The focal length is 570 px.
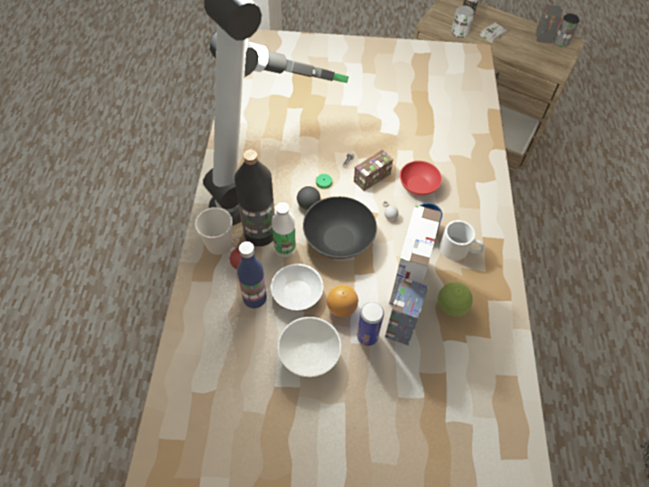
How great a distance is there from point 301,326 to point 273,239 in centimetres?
24.4

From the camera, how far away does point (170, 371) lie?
1.33 meters

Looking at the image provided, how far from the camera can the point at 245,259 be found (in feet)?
4.12

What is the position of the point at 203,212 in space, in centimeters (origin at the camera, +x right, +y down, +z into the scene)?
(-30.4, -7.9, 145.4)

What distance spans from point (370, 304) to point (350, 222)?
0.33 metres

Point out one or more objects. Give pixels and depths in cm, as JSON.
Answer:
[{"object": "bottle", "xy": [284, 230], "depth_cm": 140.1}, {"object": "bowl", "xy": [420, 178], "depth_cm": 165.4}]

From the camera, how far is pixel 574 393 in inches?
85.33

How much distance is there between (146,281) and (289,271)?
114.0 cm

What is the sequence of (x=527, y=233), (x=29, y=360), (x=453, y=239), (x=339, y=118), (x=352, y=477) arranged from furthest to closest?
(x=527, y=233) → (x=29, y=360) → (x=339, y=118) → (x=453, y=239) → (x=352, y=477)

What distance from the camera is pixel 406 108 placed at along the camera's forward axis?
181.3cm

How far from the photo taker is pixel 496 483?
121.1 centimetres

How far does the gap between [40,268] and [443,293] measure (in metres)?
1.79

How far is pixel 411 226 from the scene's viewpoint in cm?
129.9

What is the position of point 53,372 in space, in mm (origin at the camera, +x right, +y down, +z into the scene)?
(-1019, 483, 2171)

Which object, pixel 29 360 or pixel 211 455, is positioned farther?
pixel 29 360

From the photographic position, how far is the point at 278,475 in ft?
3.97

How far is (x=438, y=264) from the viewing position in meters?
1.50

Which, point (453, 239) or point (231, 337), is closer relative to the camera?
point (231, 337)
